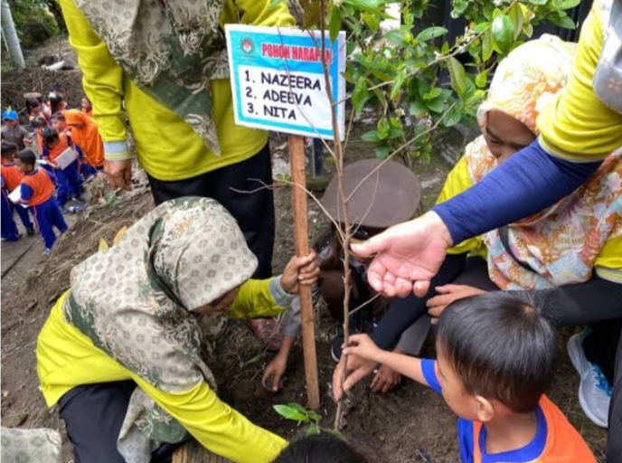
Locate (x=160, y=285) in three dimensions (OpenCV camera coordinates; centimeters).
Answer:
(-43, 15, 162)

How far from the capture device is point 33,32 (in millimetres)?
13508

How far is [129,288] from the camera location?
1644 millimetres

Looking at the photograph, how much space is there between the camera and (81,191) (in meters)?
7.06

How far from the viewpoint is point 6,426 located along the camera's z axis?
2.44 metres

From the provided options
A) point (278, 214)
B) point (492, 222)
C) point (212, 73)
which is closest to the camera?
point (492, 222)

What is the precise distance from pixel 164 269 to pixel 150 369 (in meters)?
0.30

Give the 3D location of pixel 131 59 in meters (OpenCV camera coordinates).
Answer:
(-0.58, -0.56, 1.83)

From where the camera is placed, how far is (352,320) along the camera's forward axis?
2.45m

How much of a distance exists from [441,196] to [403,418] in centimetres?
82

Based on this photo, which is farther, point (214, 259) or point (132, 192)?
point (132, 192)

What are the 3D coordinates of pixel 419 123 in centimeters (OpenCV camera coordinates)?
(49, -49, 255)

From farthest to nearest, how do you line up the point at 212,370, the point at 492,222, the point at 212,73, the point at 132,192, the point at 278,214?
the point at 132,192, the point at 278,214, the point at 212,370, the point at 212,73, the point at 492,222

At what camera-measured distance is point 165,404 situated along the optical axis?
170cm

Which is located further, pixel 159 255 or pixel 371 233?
pixel 371 233

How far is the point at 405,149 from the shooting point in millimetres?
2449

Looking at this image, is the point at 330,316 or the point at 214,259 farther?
the point at 330,316

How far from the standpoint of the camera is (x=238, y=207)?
7.41ft

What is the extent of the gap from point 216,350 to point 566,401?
4.57ft

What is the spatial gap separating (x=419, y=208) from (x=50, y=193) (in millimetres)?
4252

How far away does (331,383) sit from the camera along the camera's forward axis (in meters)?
2.21

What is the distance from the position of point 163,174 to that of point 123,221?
69.1 inches

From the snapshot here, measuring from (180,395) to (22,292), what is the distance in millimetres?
2517
